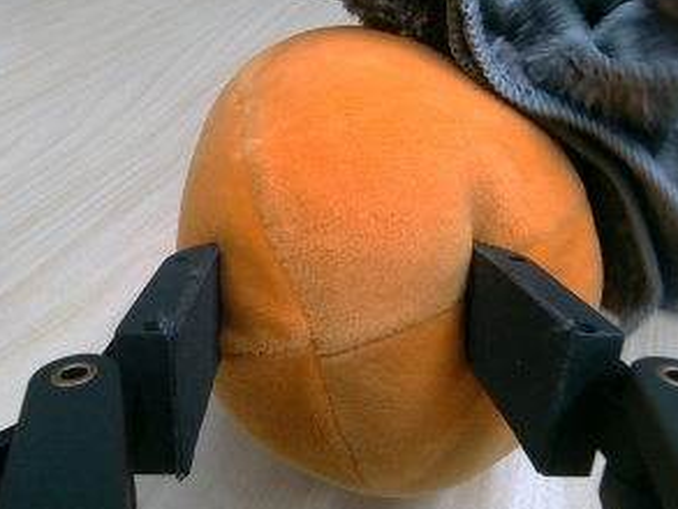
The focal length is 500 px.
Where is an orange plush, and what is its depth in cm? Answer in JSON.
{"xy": [369, 165], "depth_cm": 8.8}
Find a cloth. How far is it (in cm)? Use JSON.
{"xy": [623, 84], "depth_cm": 11.6}
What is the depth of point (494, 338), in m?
0.085
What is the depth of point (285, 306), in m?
0.087
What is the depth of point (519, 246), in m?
0.094
